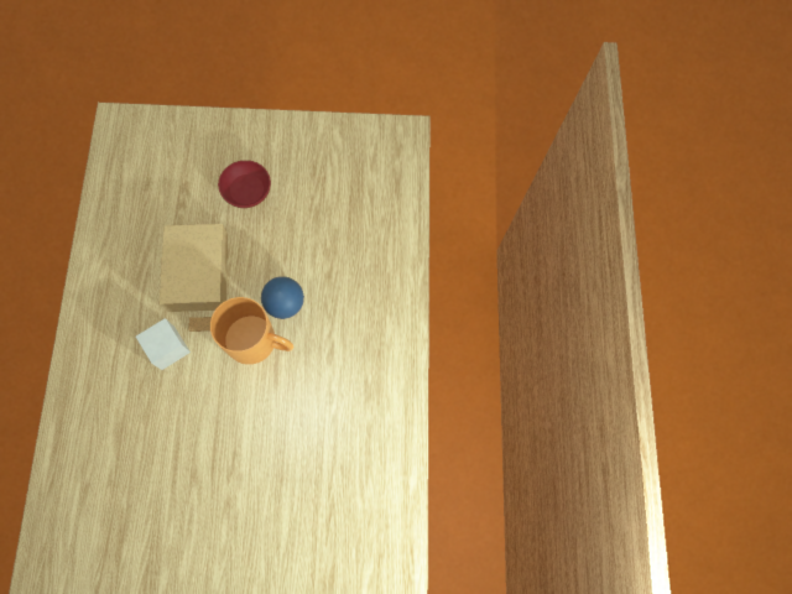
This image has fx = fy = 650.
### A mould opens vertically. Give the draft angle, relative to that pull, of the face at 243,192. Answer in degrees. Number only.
90

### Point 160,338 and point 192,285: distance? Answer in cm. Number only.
9.4

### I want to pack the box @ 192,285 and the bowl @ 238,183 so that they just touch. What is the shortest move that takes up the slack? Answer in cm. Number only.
4.2

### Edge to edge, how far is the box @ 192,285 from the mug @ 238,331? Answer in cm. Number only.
2.4

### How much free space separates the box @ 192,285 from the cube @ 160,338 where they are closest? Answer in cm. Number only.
2.4

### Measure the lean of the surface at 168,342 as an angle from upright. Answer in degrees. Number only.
89

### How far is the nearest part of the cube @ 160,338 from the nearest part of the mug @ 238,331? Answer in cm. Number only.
5.3

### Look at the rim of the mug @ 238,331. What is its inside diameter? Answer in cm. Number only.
7.8

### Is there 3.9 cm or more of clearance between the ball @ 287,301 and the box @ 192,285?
Yes.

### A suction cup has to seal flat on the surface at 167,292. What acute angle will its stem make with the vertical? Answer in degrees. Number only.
0

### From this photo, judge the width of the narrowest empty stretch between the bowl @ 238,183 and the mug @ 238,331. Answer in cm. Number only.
17.6

